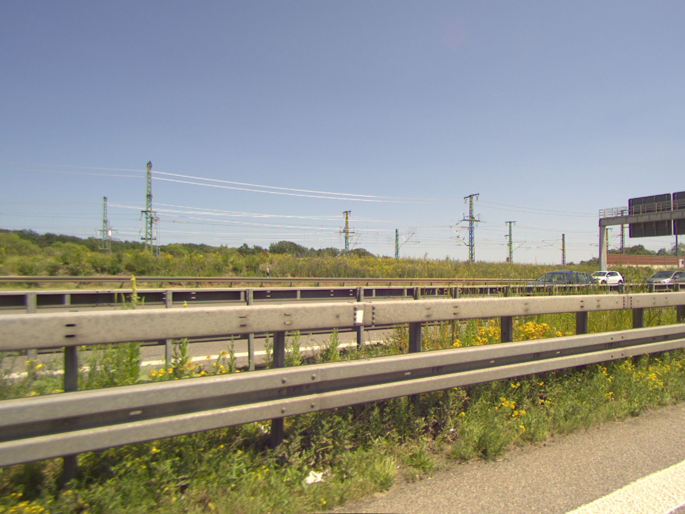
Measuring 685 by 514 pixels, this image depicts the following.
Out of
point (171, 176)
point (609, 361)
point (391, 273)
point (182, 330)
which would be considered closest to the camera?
point (182, 330)

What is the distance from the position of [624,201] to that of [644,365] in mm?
51630

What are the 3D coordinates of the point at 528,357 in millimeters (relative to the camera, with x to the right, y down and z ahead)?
(1864, 963, 4148)

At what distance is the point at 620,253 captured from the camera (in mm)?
63678

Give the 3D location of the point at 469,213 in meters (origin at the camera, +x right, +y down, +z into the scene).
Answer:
(19.44, -6.41, 63.69)

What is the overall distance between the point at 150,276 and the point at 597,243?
156ft

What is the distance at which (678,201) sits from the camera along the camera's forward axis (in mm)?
42127

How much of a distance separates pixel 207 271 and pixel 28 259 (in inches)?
384

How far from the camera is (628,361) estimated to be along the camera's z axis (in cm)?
505

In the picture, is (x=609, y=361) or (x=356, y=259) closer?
(x=609, y=361)

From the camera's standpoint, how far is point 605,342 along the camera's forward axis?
191 inches

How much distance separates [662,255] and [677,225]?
35.8 metres

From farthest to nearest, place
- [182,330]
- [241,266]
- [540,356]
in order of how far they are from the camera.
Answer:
1. [241,266]
2. [540,356]
3. [182,330]

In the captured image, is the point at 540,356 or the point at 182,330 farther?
the point at 540,356

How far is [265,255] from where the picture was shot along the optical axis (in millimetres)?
33215

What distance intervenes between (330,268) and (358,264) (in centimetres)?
365

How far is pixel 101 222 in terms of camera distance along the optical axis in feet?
208

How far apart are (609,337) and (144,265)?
28.4 metres

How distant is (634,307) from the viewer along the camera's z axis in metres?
5.80

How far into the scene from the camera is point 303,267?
32380mm

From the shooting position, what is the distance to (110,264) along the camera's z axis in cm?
2743

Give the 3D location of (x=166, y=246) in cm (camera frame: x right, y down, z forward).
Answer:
(-1231, -69, 3014)
